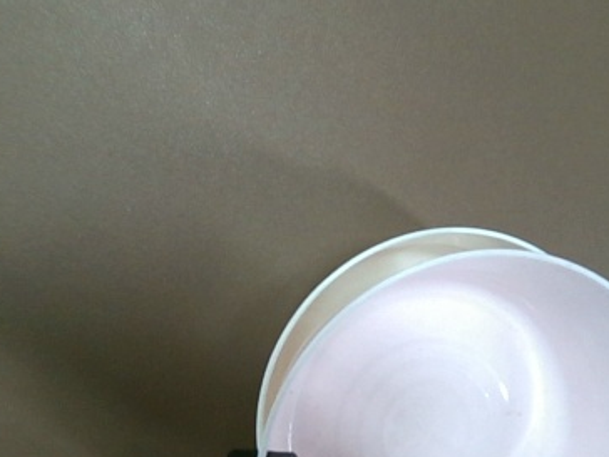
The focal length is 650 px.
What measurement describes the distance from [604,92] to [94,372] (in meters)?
0.217

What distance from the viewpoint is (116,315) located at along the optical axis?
8.86 inches

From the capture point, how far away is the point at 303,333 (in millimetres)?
186

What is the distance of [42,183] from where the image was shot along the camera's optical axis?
21.7 centimetres

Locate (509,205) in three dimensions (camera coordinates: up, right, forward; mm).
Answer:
(9, 78, 247)

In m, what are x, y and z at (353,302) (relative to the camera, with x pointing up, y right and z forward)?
(-0.020, 0.014, 0.178)

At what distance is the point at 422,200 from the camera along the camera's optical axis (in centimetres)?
24.1

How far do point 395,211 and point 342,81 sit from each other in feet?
0.167

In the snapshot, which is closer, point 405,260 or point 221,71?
point 405,260

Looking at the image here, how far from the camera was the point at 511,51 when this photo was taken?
0.242m

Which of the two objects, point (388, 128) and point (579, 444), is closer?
point (579, 444)

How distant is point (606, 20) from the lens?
248 millimetres

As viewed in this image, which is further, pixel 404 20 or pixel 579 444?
pixel 404 20

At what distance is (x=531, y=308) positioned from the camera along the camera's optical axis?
18.7 centimetres

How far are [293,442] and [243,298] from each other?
0.192 feet

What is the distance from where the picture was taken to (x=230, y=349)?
0.233 meters

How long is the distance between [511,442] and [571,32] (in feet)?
0.500
